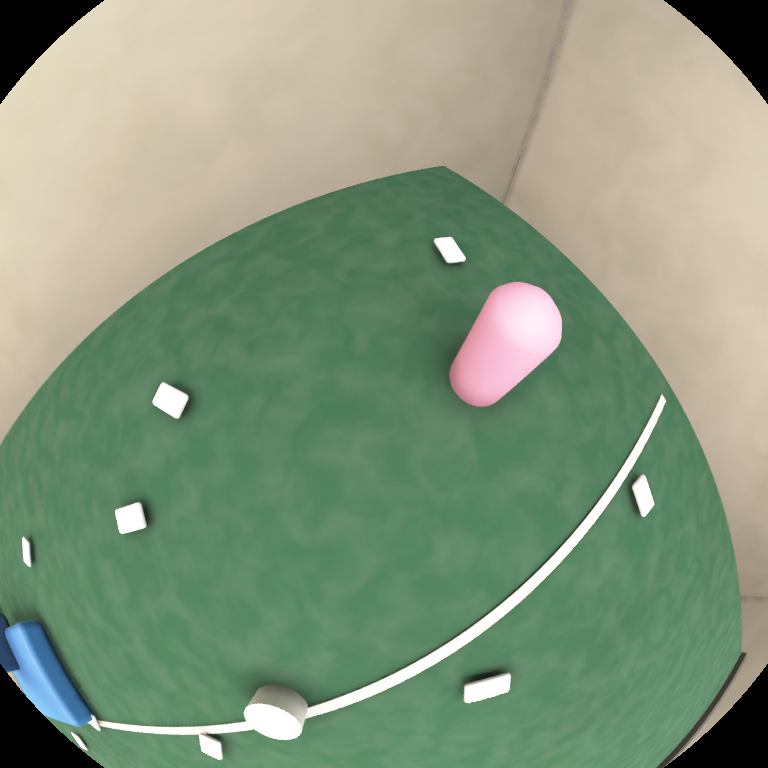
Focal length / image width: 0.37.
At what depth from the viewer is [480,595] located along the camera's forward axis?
22.2 centimetres

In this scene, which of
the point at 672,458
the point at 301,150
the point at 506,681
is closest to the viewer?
the point at 506,681

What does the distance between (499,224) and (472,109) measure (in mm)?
908

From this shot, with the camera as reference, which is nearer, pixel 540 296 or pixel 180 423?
pixel 540 296

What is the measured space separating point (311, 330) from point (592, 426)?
1.217 feet

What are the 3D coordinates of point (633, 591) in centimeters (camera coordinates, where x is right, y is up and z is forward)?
(33.6, -28.0, 20.5)

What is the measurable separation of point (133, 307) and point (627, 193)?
1.76 metres

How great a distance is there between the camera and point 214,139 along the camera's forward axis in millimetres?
463

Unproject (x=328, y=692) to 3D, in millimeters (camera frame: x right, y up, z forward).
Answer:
(-58, -323, 169)

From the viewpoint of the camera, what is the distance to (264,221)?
1.350 feet

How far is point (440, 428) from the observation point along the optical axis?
289 mm

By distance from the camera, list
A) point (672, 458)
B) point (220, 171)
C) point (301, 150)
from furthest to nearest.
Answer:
point (301, 150) → point (220, 171) → point (672, 458)

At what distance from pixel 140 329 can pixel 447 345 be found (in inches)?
17.73

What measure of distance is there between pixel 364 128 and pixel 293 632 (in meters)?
1.19

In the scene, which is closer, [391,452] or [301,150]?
[391,452]

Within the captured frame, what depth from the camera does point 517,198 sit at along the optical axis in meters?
1.33

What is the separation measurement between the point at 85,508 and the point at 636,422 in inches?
31.40

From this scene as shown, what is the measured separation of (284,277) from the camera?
359 mm

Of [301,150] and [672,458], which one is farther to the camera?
[301,150]

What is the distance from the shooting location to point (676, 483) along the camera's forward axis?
10.26 inches

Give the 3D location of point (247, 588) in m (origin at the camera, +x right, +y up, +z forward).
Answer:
(-0.138, -0.206, 0.214)

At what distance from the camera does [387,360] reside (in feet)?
1.04

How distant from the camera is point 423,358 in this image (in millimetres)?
318
